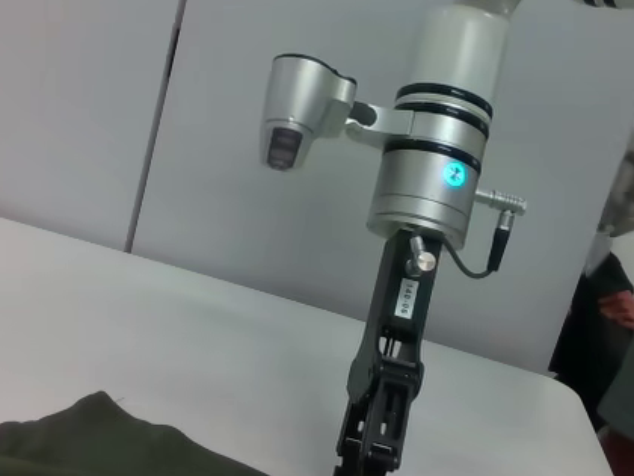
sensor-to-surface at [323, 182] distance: 79.1 centimeters.
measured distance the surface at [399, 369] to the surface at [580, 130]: 38.2 centimeters.
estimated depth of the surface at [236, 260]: 81.5 centimeters.
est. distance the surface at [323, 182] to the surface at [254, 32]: 14.0 centimeters.
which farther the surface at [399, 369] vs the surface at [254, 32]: The surface at [254, 32].
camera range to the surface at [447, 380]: 72.9 centimeters.
